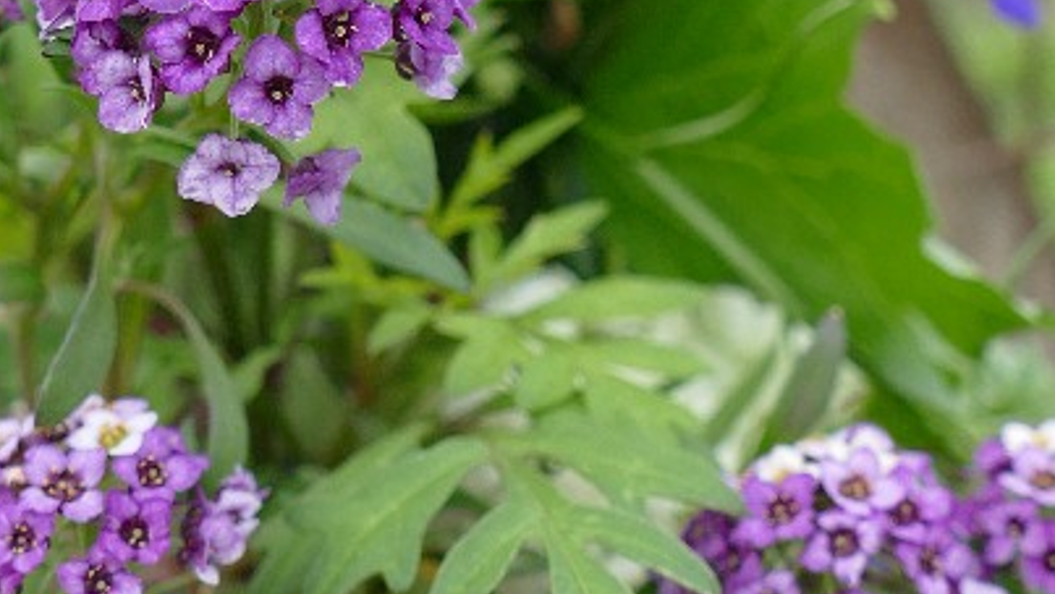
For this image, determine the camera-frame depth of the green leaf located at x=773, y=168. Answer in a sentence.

The photo places the green leaf located at x=773, y=168 at a depth of 52.6 cm.

